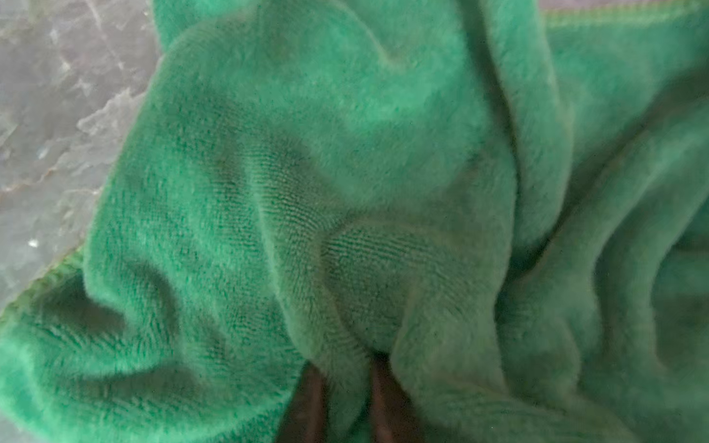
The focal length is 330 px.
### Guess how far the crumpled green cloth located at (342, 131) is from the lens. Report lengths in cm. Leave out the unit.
9.4

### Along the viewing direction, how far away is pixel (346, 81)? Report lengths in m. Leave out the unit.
0.092

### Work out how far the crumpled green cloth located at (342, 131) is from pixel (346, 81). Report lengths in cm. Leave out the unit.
1.4

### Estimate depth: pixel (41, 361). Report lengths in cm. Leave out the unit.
9.1

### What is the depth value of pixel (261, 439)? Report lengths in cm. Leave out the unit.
9.4

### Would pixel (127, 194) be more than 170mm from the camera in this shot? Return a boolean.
False

